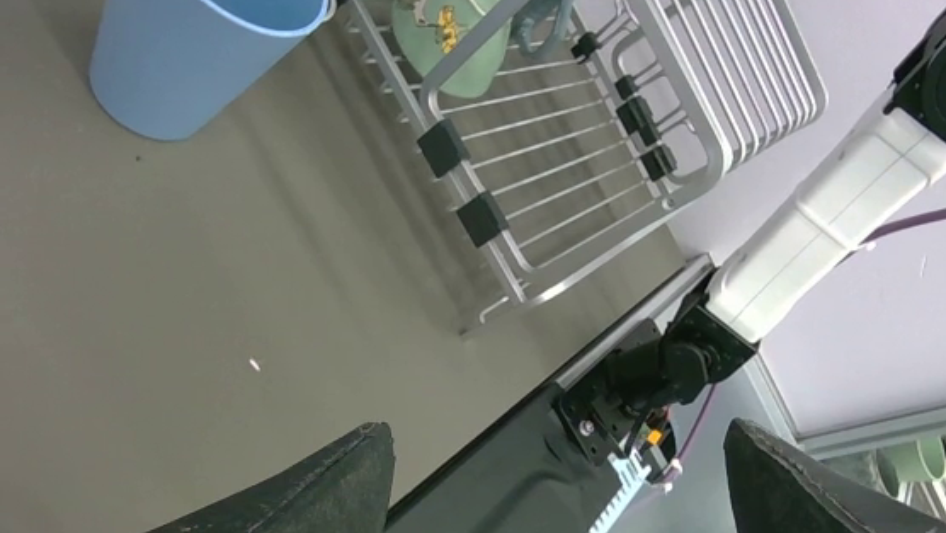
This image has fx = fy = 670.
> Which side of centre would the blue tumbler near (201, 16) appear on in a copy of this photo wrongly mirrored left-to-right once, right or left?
Right
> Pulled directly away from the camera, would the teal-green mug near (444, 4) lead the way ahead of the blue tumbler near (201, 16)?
Yes
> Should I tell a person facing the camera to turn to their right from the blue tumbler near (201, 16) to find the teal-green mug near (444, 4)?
No
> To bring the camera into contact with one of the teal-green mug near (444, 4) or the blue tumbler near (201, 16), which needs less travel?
The blue tumbler
